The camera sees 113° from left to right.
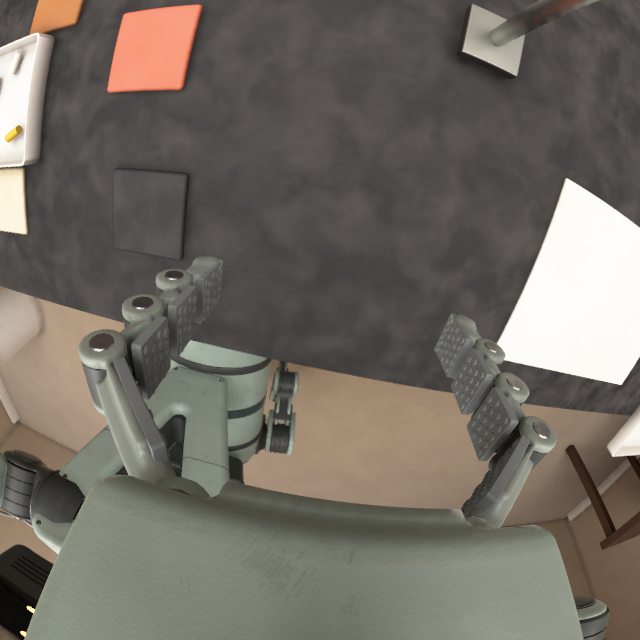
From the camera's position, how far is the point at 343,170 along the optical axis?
10.29 inches

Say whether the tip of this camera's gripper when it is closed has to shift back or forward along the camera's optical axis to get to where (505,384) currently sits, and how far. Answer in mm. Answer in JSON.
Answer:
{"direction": "back", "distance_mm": 45}

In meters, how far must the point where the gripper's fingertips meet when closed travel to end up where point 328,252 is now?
0.161

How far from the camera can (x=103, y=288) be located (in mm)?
332

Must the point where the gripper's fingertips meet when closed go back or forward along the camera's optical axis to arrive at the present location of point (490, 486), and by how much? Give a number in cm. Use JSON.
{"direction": "back", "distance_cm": 8.3}

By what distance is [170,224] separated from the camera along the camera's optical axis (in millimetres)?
284

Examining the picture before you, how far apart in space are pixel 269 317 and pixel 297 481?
5.521ft

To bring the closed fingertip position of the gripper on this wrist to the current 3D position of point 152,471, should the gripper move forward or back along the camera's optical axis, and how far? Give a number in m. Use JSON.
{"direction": "back", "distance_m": 0.092}

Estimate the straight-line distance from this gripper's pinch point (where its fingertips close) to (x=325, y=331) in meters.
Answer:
0.194

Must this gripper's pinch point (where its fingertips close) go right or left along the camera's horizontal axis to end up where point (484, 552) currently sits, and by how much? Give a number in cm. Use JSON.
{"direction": "right", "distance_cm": 1.8}

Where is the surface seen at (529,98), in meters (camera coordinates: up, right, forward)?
(0.206, 0.195, 0.207)

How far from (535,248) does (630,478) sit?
3.072 meters

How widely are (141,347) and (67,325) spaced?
5.620 feet

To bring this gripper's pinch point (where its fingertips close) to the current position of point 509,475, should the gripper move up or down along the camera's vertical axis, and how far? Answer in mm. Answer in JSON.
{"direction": "down", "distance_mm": 46}

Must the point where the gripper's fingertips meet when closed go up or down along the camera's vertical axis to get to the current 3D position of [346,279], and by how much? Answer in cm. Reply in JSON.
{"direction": "up", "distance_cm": 3.4}

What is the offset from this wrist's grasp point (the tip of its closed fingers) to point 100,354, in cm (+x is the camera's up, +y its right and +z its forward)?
(-1.4, -6.6, -7.7)

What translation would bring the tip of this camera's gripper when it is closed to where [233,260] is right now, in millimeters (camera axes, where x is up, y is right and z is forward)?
(54, -93, 159)

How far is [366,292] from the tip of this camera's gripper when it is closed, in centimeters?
17.4

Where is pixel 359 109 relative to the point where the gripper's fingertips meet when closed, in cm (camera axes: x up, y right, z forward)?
(17.3, 2.6, 8.4)

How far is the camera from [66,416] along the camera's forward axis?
167.3 centimetres
